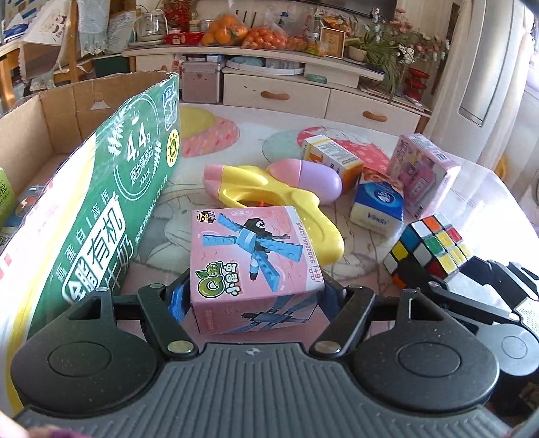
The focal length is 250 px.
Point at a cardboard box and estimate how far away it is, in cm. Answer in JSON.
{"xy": [257, 274], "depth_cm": 12.5}
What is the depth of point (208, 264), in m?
0.126
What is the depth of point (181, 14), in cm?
103.8
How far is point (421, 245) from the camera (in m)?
0.176
